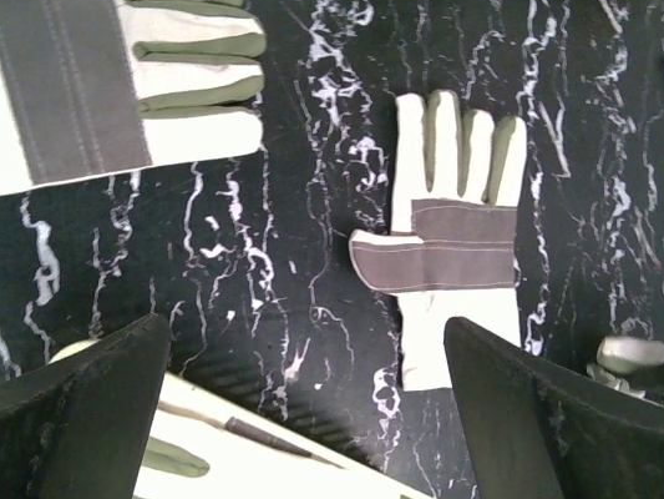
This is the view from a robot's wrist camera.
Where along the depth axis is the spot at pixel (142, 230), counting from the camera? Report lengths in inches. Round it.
13 inches.
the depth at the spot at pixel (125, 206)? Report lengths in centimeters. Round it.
32 centimeters.
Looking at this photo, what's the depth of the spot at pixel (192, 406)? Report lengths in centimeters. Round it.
30 centimeters.
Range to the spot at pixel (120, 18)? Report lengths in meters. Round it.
0.31 meters.
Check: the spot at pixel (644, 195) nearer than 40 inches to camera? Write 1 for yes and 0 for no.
1
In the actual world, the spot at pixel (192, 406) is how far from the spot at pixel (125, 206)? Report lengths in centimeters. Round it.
14 centimeters.
